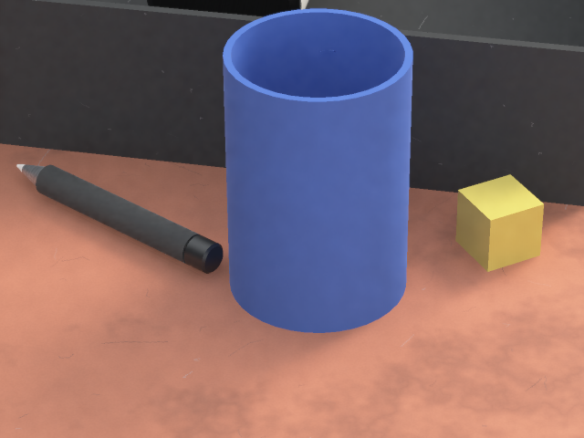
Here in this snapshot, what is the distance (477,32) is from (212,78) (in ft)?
0.578

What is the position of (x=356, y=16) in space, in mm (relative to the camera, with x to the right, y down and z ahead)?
(25, -79, 799)

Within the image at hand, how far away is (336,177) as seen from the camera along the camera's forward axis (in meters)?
0.763

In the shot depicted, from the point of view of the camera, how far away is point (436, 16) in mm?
1014

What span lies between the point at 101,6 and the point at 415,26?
19.5cm

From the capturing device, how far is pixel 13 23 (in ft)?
2.906

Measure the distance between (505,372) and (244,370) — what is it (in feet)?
0.328

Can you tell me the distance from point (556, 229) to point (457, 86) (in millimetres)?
74

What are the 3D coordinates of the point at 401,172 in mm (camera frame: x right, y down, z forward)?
(42, -18, 785)

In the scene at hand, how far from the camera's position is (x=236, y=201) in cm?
79.1

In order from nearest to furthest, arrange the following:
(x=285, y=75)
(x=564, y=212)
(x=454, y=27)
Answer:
(x=285, y=75), (x=564, y=212), (x=454, y=27)

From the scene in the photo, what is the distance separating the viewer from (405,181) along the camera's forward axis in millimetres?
792

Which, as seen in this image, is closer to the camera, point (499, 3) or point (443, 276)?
point (443, 276)

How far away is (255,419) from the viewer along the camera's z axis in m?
0.759

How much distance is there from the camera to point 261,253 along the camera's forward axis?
2.595 ft

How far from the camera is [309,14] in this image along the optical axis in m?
0.802

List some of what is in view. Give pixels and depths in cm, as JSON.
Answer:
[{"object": "cube", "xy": [499, 223], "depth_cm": 82.6}]

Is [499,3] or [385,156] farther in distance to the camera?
[499,3]
